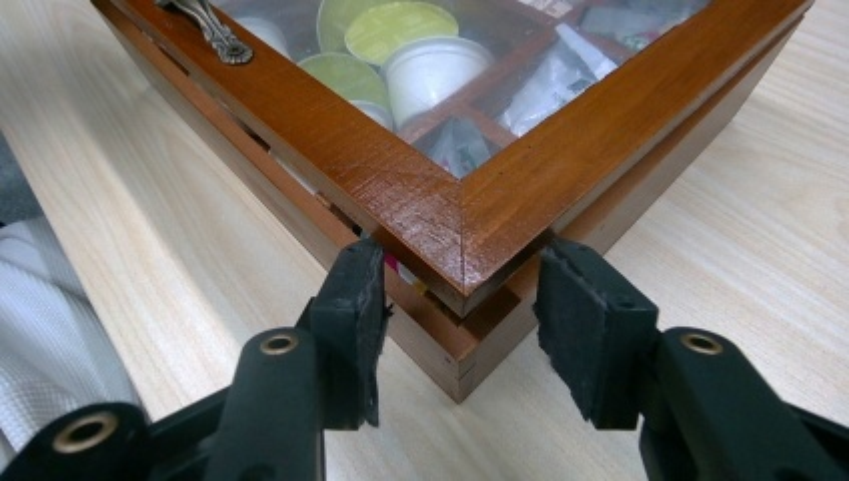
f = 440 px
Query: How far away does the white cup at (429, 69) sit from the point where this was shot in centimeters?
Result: 17.2 centimeters
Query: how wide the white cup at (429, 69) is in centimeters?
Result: 4.0 centimeters
